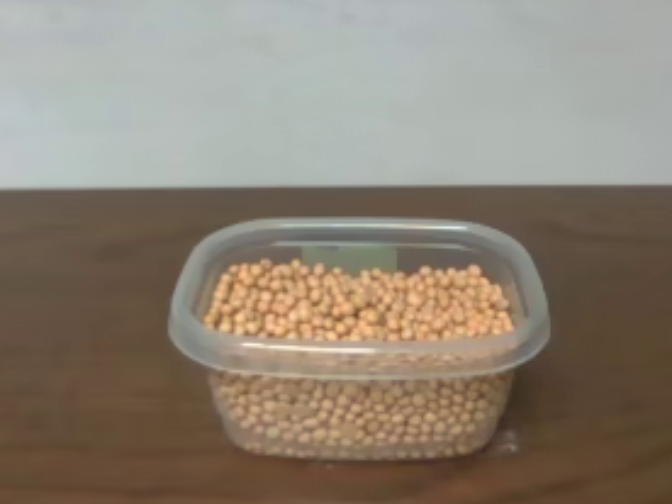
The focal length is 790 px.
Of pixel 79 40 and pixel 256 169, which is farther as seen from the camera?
pixel 256 169

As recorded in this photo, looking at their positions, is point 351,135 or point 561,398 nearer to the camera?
point 561,398

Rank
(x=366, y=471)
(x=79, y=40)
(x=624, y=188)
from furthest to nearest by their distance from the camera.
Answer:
(x=624, y=188)
(x=79, y=40)
(x=366, y=471)

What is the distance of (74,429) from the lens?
0.371m

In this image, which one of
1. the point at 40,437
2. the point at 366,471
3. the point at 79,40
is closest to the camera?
the point at 366,471

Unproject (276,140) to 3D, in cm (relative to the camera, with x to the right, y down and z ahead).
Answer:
(-4.3, -8.3, 60.3)

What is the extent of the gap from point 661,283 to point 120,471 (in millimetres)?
331

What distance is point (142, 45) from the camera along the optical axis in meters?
0.570

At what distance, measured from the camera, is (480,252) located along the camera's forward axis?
385 mm

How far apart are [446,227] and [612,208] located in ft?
0.777

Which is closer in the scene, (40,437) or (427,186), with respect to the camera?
(40,437)

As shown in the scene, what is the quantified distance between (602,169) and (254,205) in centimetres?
27.3

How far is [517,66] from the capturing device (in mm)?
580

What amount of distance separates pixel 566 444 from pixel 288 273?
15.2cm

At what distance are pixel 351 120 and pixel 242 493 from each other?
0.337 m

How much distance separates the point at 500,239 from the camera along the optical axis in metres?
0.382

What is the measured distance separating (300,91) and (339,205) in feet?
0.287

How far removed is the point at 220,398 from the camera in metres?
0.334

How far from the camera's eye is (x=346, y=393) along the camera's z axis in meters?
0.315

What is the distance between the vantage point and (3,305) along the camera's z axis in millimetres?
474

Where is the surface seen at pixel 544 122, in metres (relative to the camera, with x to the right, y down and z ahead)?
(0.159, -0.097, 0.599)

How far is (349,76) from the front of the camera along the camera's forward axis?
22.93 inches

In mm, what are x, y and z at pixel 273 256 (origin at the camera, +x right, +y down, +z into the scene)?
(-30, 3, 393)
